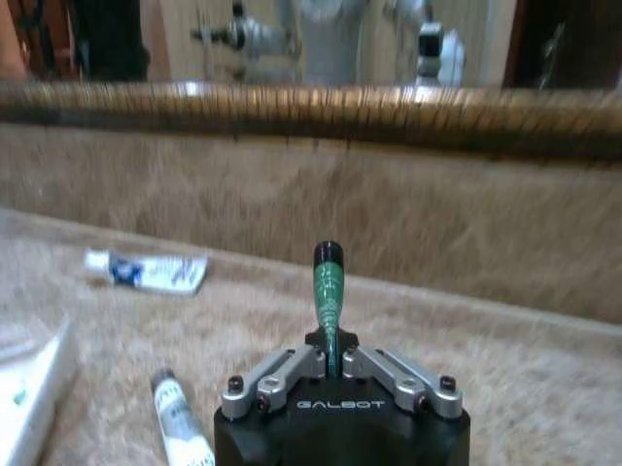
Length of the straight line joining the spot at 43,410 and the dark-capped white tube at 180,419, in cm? approx. 10.7 centimetres
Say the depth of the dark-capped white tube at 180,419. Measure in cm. approx. 24.3 centimetres
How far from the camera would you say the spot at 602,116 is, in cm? approx. 27.7 centimetres
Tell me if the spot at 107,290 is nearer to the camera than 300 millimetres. no
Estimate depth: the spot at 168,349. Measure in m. approx. 0.327 metres
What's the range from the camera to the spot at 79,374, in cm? approx. 30.6 centimetres
